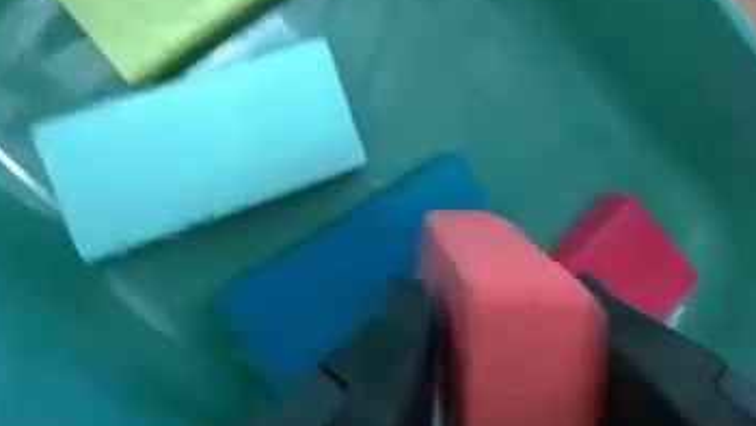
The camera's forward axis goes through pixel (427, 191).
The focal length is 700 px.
Suppose the camera sits at the origin with axes x right, y down, z forward. Where, in centimetres, is the light teal bar?
Answer:
[-4.7, -0.4, 14.4]
